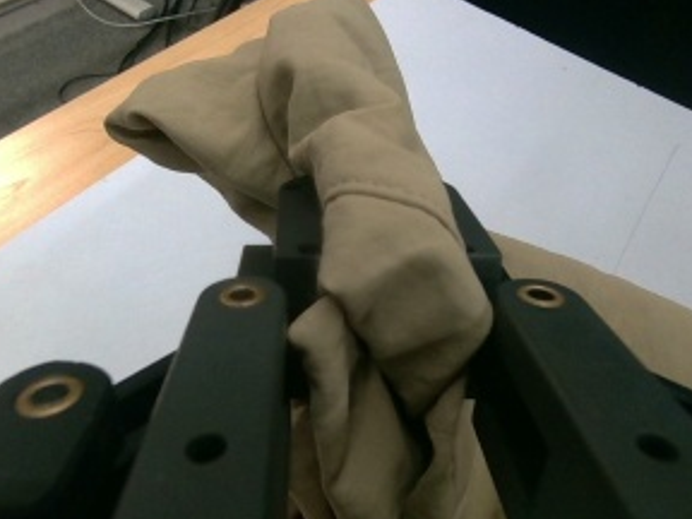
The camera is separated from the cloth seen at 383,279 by 0.078 meters.
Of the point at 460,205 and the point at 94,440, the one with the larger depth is the point at 460,205.
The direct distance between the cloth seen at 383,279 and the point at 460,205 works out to 0.035 meters.
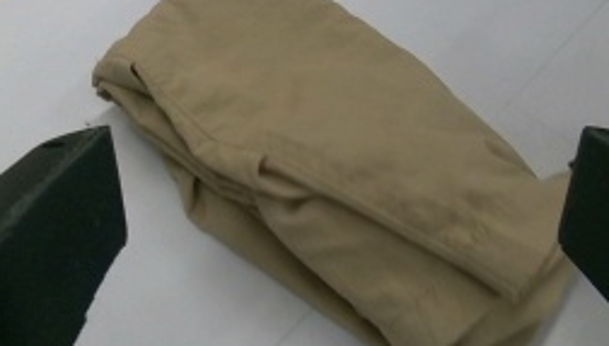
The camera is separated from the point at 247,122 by 0.248 meters.
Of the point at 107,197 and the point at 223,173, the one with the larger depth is the point at 223,173.
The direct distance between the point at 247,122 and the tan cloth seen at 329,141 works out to 0.044 meters.
